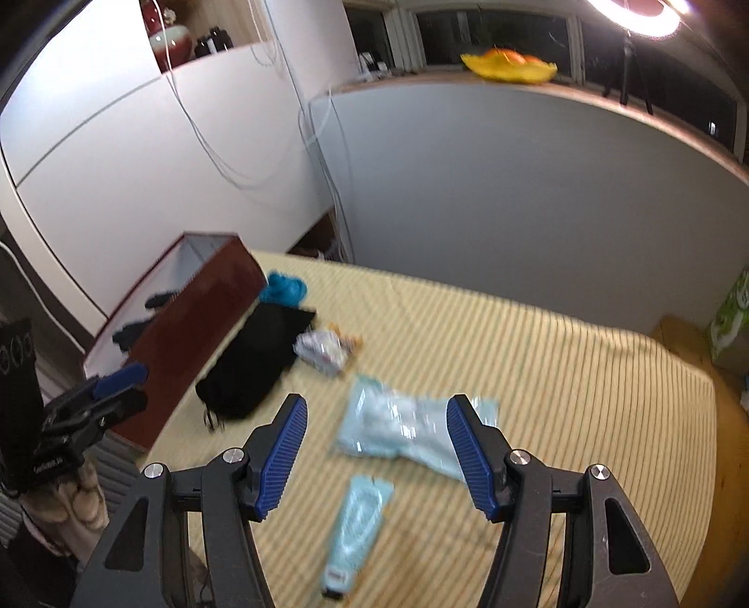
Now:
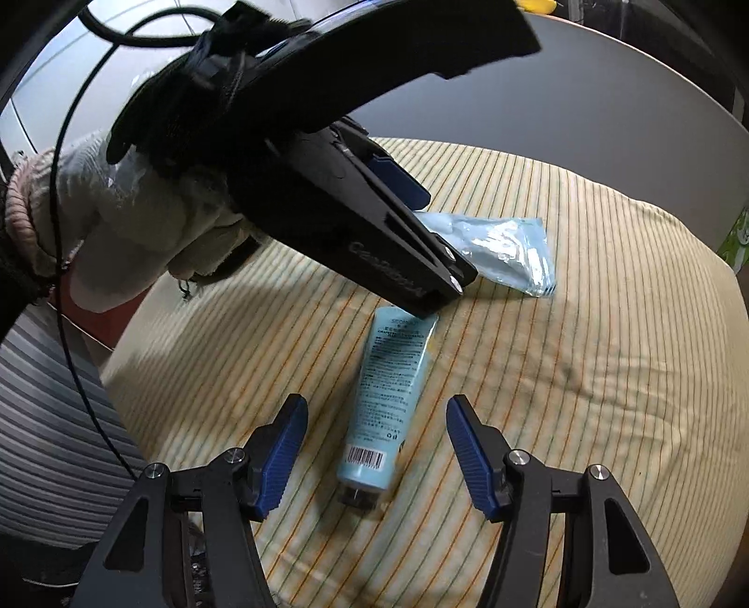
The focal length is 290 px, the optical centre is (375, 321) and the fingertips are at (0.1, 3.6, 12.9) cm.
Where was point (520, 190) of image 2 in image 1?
[487, 355]
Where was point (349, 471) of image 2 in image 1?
[327, 581]
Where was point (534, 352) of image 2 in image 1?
[458, 518]
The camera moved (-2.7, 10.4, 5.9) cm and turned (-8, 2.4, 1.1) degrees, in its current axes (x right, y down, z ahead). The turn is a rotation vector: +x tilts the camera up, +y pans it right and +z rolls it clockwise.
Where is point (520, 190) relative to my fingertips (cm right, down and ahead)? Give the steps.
Match in image 1: (487, 355)
Lens distortion: too large to triangulate
Estimated depth: about 20.4 cm
Right of the camera: about 12.2 cm
Down from the camera: about -11.1 cm
From the fingertips = (right, down, depth) - fingertips = (12.2, -11.1, 20.4) - (0.1, 3.6, 12.9) = (12.1, -14.7, 7.5) cm
Between the fingers? no
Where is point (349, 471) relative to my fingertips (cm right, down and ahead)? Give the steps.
Match in image 1: (327, 581)
Lens distortion: too large to triangulate
Estimated depth: about 11.1 cm
Right of the camera: about -1.1 cm
Down from the camera: about 6.4 cm
From the fingertips = (right, down, depth) - fingertips = (-1.1, 6.4, 11.1) - (0.1, 3.6, 12.9) = (-1.2, 2.8, -1.8) cm
Between the fingers? no
